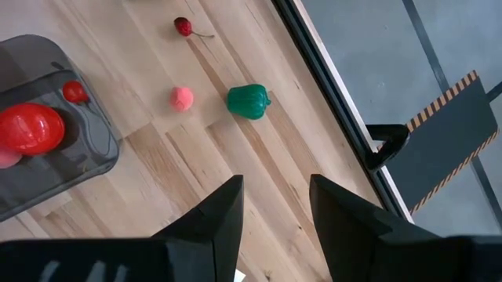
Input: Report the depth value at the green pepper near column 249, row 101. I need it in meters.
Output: 0.329 meters
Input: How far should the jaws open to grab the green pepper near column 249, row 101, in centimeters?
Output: 6.0 centimeters
